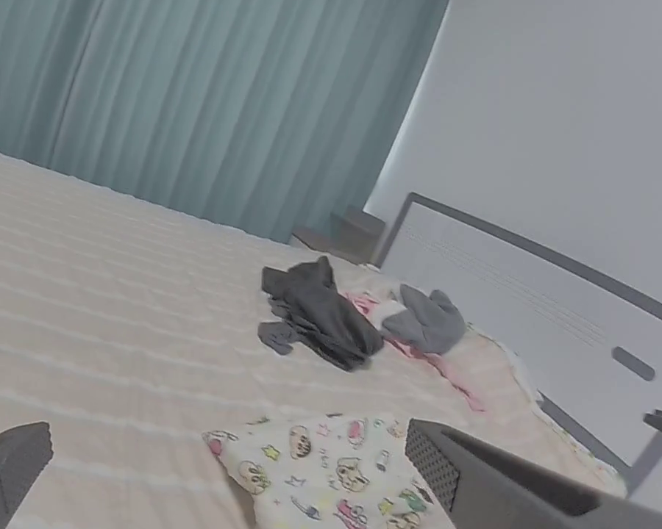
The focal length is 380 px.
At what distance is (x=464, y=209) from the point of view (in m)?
1.71

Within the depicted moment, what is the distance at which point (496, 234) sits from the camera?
5.042 feet

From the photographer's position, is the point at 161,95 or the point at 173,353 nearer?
the point at 173,353

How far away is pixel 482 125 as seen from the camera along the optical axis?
1.72 m

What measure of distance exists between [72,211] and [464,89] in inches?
73.48

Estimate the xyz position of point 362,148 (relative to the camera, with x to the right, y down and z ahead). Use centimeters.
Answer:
(19.5, -64.9, 212.4)

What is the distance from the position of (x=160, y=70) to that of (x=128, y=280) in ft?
3.82

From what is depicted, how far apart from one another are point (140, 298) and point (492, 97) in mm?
1758

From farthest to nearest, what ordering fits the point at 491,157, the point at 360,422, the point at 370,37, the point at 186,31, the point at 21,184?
1. the point at 370,37
2. the point at 491,157
3. the point at 186,31
4. the point at 21,184
5. the point at 360,422

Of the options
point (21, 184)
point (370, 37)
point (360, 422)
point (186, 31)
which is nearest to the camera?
point (360, 422)

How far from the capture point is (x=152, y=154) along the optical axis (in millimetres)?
1538

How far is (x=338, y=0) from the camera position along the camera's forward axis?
168.1cm

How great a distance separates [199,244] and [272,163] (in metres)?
0.85

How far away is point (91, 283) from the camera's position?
24.57 inches

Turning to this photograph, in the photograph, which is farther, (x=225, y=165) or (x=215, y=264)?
(x=225, y=165)

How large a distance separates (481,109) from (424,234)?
65.9 cm

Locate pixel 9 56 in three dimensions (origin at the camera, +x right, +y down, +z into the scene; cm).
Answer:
(-125.6, -86.1, 103.7)

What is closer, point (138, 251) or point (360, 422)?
point (360, 422)

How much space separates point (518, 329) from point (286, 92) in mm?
1420

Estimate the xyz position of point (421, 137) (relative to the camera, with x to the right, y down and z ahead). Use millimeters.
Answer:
(505, -675, 2029)

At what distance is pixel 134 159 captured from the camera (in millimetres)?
1502

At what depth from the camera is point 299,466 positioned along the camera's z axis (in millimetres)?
440

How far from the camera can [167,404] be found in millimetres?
460
